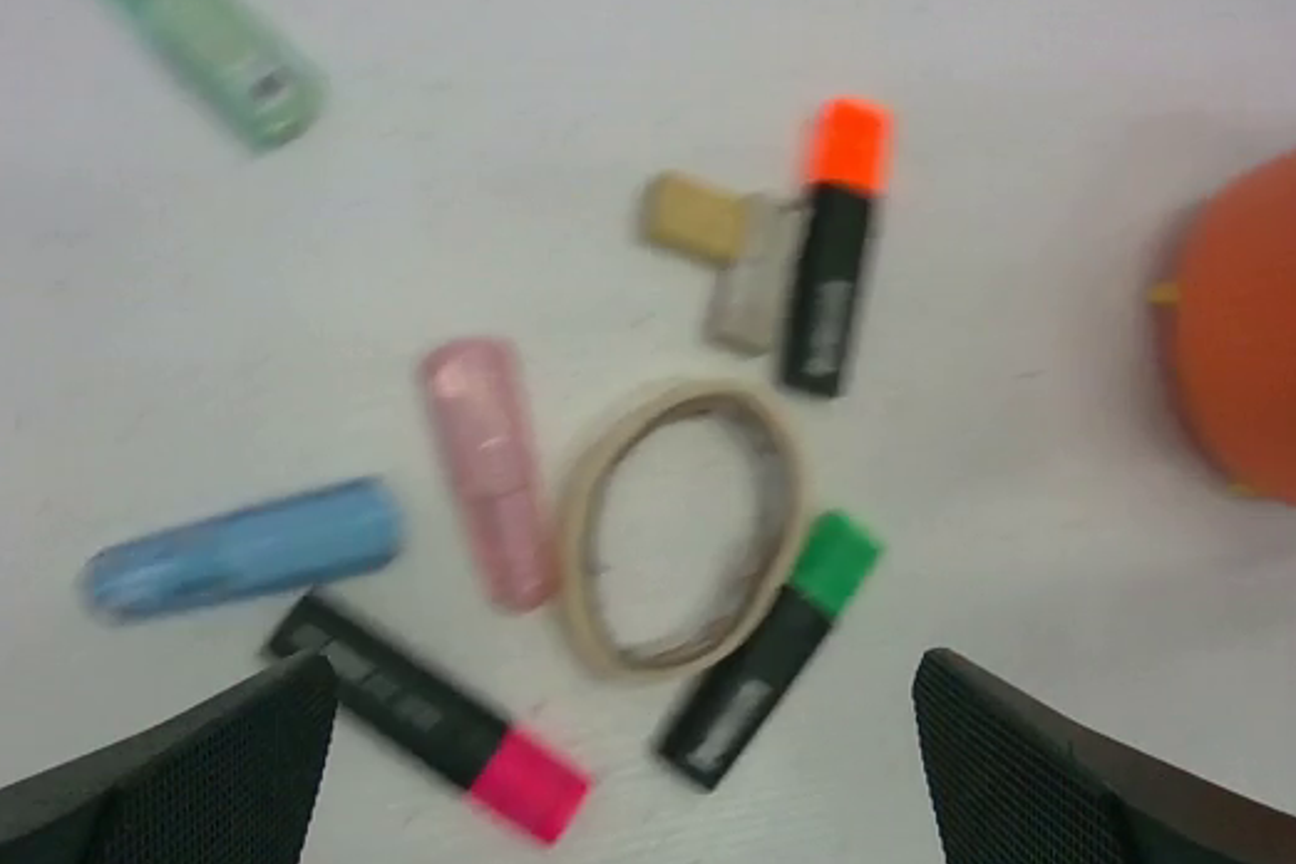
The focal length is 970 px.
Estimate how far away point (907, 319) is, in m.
0.35
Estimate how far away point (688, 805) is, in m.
0.32
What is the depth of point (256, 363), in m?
0.29
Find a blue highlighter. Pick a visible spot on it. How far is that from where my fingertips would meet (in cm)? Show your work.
Where the fingertips would meet: at (612, 724), depth ~ 14.8 cm
Blue highlighter: at (333, 532), depth ~ 28.0 cm
Forward = object depth - fingertip depth = 28.0 - 14.8 = 13.2 cm
Right of the fingertips ~ -8.8 cm
Down from the fingertips ~ -3.4 cm
Total distance = sqrt(forward**2 + right**2 + down**2) = sqrt(13.2**2 + (-8.8)**2 + (-3.4)**2) = 16.2 cm
